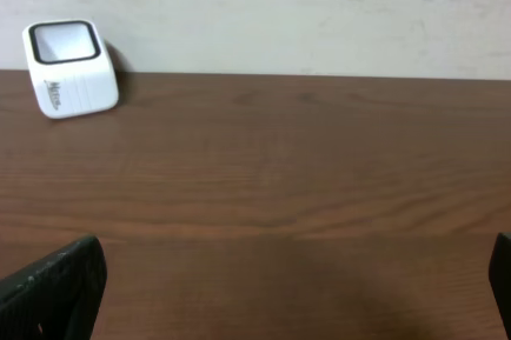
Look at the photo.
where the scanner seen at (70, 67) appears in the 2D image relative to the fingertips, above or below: above
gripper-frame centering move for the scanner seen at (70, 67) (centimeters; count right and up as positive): -26.3, -4.5
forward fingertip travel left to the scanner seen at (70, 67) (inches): 14.1
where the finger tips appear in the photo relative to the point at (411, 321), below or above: above
